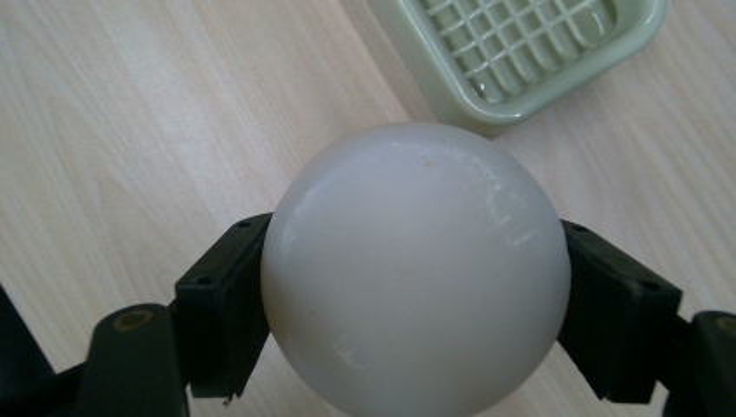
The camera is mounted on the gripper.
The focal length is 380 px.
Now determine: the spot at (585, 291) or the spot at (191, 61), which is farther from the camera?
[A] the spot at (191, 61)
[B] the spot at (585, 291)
[A] the spot at (191, 61)
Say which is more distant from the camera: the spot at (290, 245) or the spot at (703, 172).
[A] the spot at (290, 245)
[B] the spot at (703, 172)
[B] the spot at (703, 172)
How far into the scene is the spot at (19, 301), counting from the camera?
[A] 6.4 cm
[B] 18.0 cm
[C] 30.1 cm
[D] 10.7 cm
[B] 18.0 cm
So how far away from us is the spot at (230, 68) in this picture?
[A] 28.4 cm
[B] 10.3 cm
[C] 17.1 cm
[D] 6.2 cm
[C] 17.1 cm
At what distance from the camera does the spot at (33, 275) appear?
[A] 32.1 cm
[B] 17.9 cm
[B] 17.9 cm
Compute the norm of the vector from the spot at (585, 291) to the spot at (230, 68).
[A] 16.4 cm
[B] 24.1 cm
[A] 16.4 cm
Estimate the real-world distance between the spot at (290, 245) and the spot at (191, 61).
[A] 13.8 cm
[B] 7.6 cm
[A] 13.8 cm
